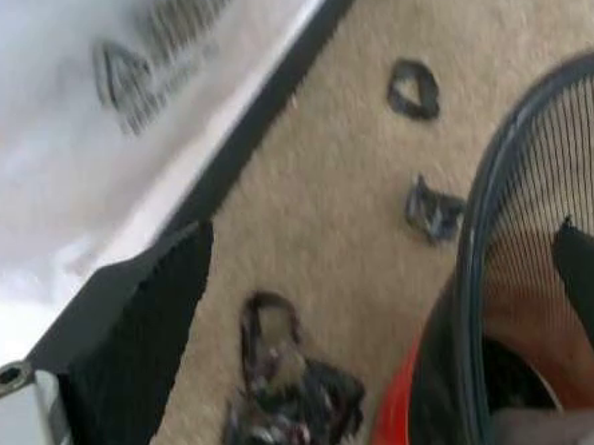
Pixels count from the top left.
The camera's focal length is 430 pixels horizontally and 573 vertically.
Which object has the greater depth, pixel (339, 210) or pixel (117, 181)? pixel (339, 210)
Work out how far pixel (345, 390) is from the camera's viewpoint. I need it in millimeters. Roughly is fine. approximately 374 mm
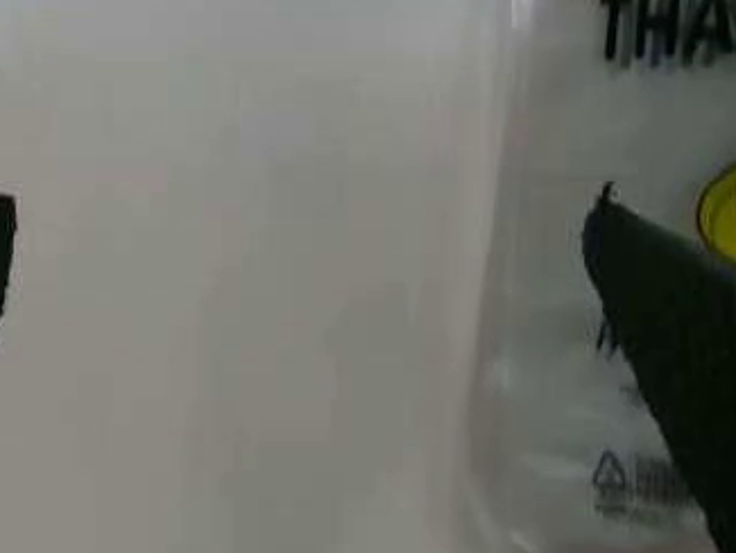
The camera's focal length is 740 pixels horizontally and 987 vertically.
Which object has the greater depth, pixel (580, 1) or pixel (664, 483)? pixel (664, 483)
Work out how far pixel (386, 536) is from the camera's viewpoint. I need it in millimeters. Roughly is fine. approximately 551 mm
